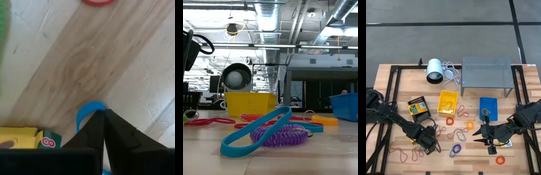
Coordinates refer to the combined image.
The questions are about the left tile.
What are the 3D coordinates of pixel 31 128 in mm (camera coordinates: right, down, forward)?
(-37, 27, 104)

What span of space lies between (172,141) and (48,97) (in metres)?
0.106

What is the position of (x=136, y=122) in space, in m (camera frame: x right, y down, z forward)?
(0.037, 0.026, 0.117)

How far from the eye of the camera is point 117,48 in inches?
3.84

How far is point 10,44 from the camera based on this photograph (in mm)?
89

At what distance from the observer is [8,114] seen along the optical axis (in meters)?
0.102

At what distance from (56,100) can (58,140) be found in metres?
0.029

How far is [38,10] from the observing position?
86 mm

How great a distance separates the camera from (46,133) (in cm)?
10.7

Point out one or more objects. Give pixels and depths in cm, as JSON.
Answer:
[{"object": "pale wooden counter", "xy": [162, 63], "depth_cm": 10.5}]

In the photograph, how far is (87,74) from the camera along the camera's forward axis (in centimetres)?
10.0

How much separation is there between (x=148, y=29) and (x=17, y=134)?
0.104 m

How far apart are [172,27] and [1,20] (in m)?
0.100

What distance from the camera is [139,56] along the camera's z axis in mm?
101

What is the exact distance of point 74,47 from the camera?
3.71 inches
